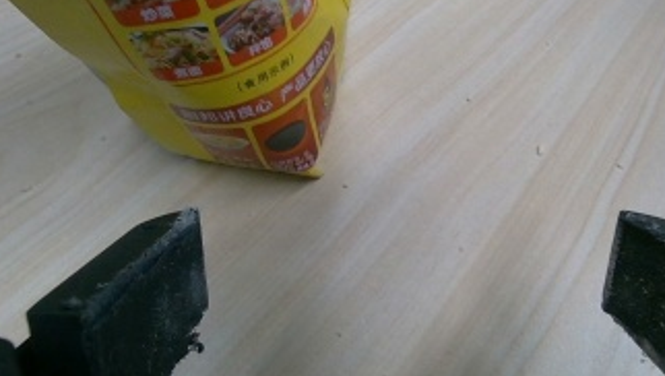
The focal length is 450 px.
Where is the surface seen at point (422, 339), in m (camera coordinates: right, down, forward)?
(0.025, 0.042, 0.122)

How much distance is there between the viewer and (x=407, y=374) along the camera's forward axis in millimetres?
117

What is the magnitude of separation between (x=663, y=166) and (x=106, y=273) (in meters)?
0.179

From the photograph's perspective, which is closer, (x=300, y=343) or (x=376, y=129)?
(x=300, y=343)

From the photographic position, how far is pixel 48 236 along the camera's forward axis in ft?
0.464

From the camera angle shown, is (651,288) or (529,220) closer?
(651,288)

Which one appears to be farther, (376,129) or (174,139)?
(376,129)

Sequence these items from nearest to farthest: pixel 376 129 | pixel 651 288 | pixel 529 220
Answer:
1. pixel 651 288
2. pixel 529 220
3. pixel 376 129

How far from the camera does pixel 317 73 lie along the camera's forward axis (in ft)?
0.390

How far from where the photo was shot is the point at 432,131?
164 millimetres

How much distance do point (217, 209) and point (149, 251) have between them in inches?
2.86

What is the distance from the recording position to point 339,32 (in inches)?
5.03

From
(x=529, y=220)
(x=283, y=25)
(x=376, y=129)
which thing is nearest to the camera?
(x=283, y=25)

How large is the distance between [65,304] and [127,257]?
1.3cm

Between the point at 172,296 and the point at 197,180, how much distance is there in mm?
79

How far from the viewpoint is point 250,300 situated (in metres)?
0.129

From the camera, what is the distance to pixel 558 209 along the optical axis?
145mm

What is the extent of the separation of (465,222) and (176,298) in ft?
0.312

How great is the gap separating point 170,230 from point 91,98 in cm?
11.9

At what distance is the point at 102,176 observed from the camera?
0.153 metres

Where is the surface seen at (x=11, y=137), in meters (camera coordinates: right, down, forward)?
(-0.110, -0.017, 0.163)

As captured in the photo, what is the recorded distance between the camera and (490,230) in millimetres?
141

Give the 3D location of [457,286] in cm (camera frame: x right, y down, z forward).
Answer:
(3.7, 2.9, 13.1)
